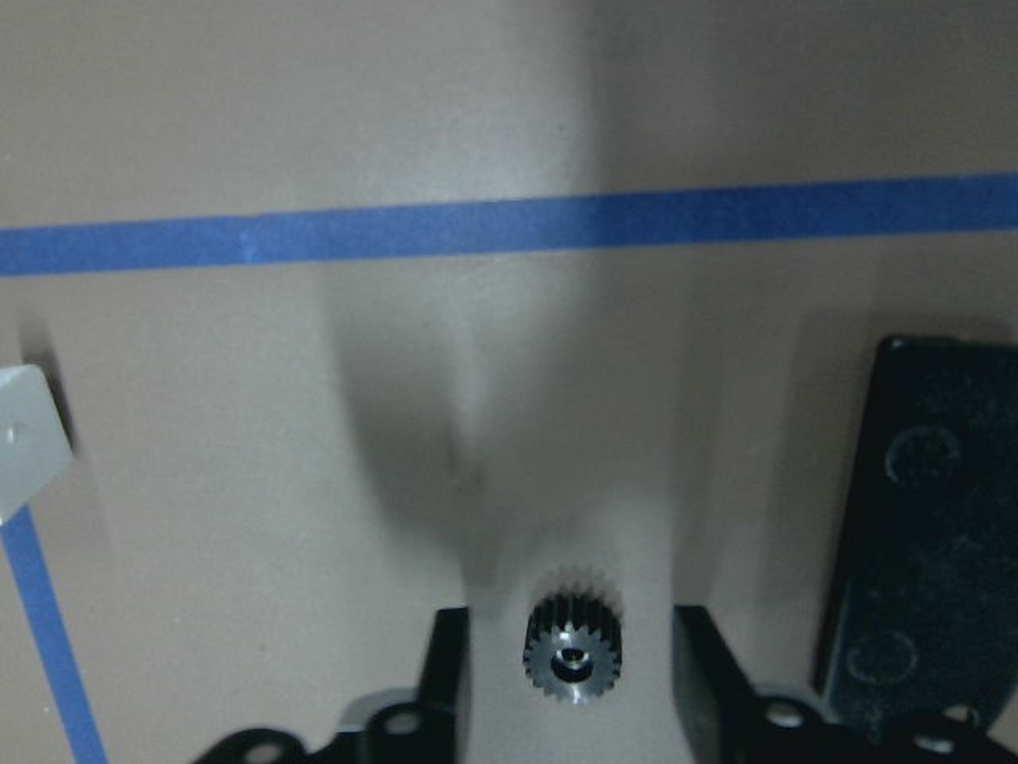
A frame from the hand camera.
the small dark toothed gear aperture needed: 0.021 metres
